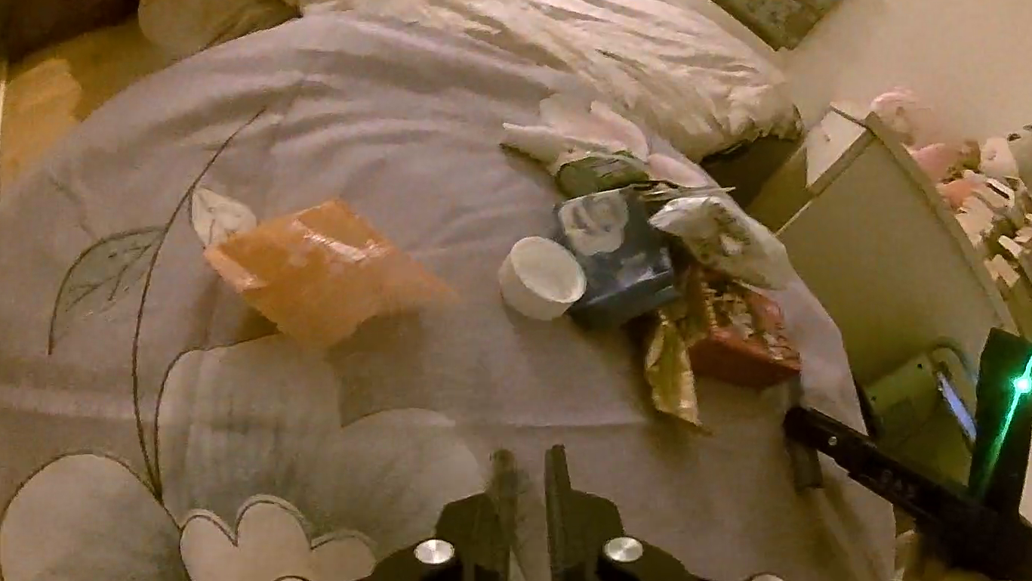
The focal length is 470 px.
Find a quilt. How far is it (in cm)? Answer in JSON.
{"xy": [163, 313], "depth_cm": 11.5}
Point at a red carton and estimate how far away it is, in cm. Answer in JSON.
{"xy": [748, 340], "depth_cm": 22.1}
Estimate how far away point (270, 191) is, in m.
0.161
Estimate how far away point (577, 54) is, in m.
0.631
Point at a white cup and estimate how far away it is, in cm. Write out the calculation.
Pixel: (544, 279)
Endpoints: (506, 256), (575, 302)
Span in pixels = sqrt((575 - 506)^2 + (302 - 256)^2) = 83 px
True span ≈ 3.5 cm
Distance from the camera = focal length * true span / span in pixels = 470 * 3.5 / 83 = 19.8 cm
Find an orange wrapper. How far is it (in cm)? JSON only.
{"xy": [321, 272], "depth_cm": 13.6}
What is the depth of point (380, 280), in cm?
15.0
